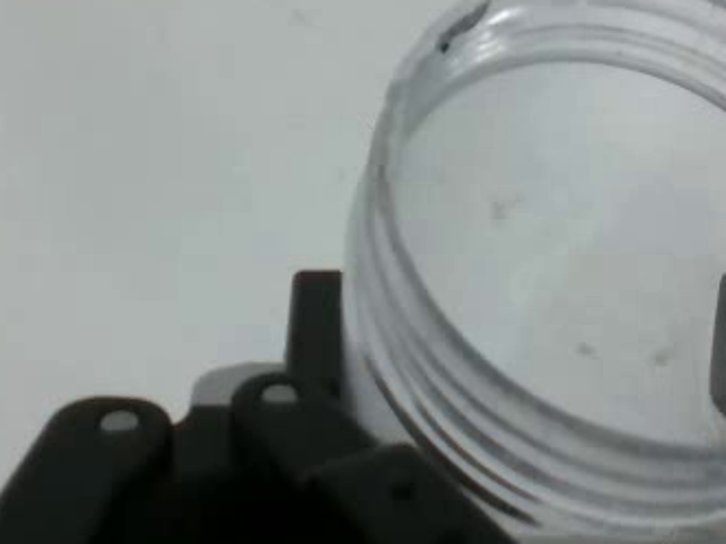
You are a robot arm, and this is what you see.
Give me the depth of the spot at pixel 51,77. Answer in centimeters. 52.9
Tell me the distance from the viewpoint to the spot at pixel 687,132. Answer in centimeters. 19.2
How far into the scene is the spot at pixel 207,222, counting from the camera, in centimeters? 53.3
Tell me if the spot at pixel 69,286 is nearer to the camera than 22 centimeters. no
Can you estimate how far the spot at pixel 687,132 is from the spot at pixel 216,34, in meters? 0.409
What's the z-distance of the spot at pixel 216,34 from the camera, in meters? 0.577
